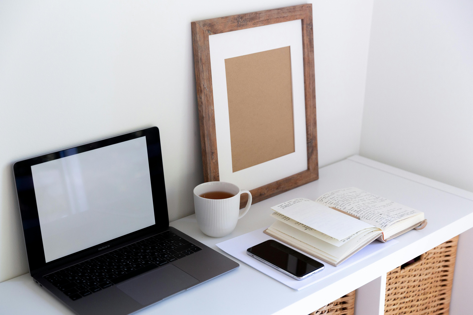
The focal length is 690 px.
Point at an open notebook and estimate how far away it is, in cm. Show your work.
Pixel: (341, 222)
Edges: (264, 231), (423, 217)
Apparent size = sqrt((423 - 264)^2 + (231 - 217)^2) = 160 px
Physical size: about 26.9 cm
Distance from the camera = focal length * physical size / apparent size = 690 * 26.9 / 160 = 116.0 cm
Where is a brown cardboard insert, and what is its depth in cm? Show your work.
Pixel: (259, 106)
Edges: (257, 163), (262, 52)
Apparent size = sqrt((262 - 257)^2 + (163 - 52)^2) = 111 px
Physical size: about 20.8 cm
Distance from the camera = focal length * physical size / apparent size = 690 * 20.8 / 111 = 129.3 cm
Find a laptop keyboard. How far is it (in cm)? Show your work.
Pixel: (121, 265)
Edges: (56, 286), (189, 242)
Apparent size = sqrt((189 - 56)^2 + (286 - 242)^2) = 140 px
Physical size: about 22.3 cm
Distance from the camera = focal length * physical size / apparent size = 690 * 22.3 / 140 = 109.9 cm
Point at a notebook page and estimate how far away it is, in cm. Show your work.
Pixel: (366, 207)
Edges: (321, 195), (420, 212)
Apparent size = sqrt((420 - 321)^2 + (212 - 195)^2) = 100 px
Physical size: about 17.9 cm
Distance from the camera = focal length * physical size / apparent size = 690 * 17.9 / 100 = 123.5 cm
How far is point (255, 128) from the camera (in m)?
1.285
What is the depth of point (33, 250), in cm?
106.8
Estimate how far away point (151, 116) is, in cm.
117.0
